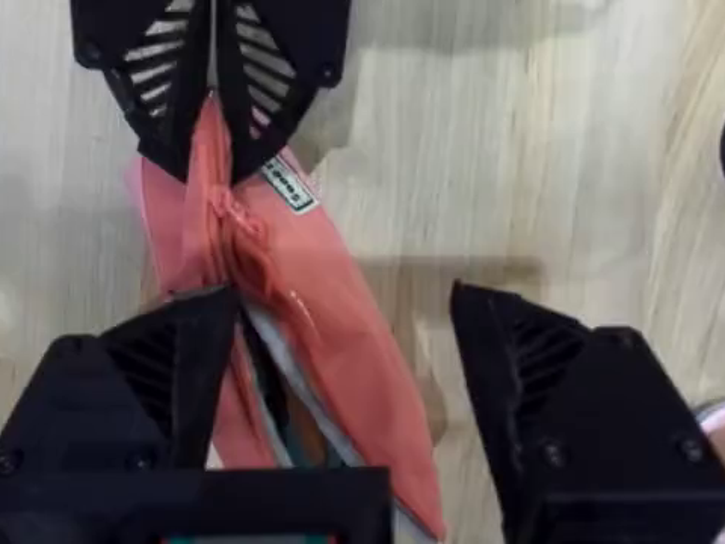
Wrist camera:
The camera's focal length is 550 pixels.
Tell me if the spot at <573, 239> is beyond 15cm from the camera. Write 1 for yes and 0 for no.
1
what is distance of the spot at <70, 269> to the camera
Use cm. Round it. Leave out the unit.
29
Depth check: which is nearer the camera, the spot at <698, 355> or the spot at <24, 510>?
spot at <24, 510>
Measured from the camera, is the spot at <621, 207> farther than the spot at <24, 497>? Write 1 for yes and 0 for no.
1
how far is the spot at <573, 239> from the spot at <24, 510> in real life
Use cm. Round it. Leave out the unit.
28
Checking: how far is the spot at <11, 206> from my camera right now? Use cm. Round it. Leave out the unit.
28
